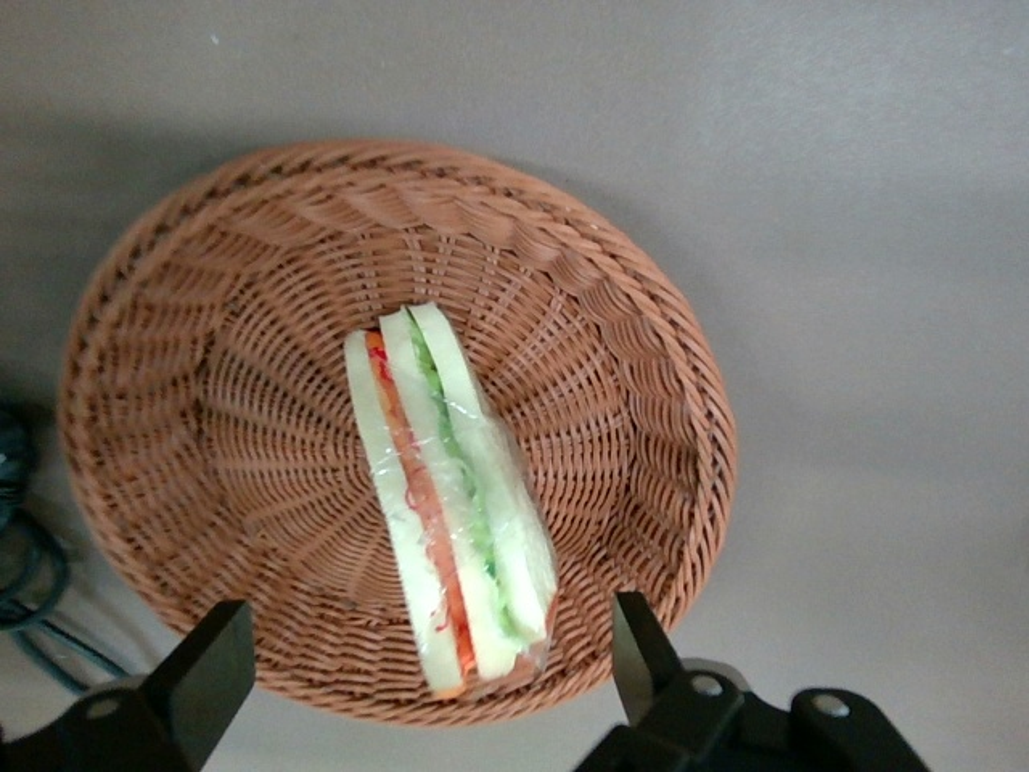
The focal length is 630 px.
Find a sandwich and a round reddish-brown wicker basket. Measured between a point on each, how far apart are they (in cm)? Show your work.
Sandwich: pixel (449, 512), depth: about 22.9 cm
Round reddish-brown wicker basket: pixel (192, 402), depth: about 30.4 cm
Difference in the image plane: about 14.0 cm
Depth difference = 30.4 - 22.9 = 7.5 cm
Straight-line distance = sqrt(difference in the image plane^2 + depth difference^2) = sqrt(14.0^2 + 7.5^2) = 15.9 cm
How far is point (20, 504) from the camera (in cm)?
33.9
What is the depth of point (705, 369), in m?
0.243
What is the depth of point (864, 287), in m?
0.285
